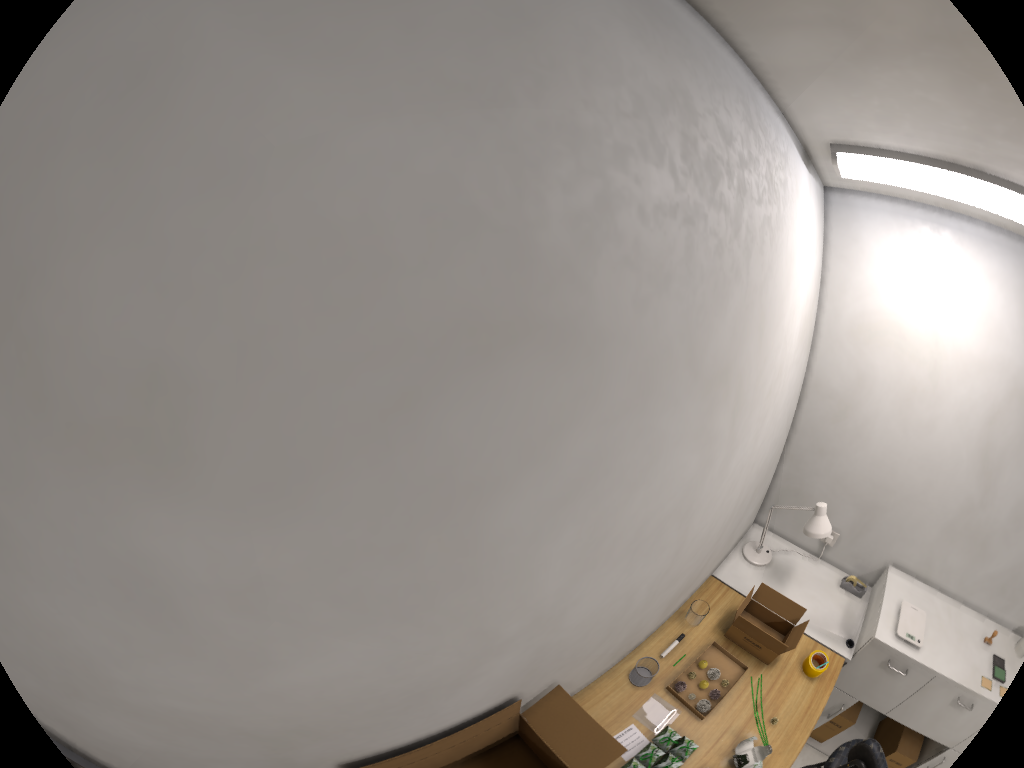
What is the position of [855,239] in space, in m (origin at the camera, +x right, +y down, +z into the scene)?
(1.393, -0.586, 0.844)

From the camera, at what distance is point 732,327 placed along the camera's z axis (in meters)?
0.520

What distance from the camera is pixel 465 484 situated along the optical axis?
296 millimetres

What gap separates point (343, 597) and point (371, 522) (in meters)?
0.095

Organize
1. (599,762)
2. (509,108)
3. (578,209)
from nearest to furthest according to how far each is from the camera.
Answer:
1. (509,108)
2. (578,209)
3. (599,762)

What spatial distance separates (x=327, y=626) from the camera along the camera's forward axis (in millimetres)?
255

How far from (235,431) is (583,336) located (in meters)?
0.295

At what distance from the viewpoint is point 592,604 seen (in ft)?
1.806

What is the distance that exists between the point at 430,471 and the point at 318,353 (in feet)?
0.424

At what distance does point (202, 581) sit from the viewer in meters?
0.175

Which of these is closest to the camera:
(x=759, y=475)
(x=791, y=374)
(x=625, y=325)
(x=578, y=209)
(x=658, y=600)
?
(x=578, y=209)

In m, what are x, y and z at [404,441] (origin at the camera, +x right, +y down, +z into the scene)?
(-0.080, 0.043, 0.251)

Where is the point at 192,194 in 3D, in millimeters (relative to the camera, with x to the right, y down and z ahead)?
(-184, -109, 121)

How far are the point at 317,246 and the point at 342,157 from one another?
59 millimetres

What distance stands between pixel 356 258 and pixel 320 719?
1.951 feet

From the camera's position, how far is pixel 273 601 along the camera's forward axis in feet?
0.713

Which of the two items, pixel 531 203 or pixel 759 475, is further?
pixel 759 475

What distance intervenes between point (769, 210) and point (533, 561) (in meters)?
0.778

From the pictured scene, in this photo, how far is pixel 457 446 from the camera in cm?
27.9

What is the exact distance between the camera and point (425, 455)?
0.265 metres

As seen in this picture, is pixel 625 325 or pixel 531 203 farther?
pixel 625 325

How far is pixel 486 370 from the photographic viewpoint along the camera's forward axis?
0.896 feet

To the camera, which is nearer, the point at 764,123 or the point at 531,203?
the point at 531,203
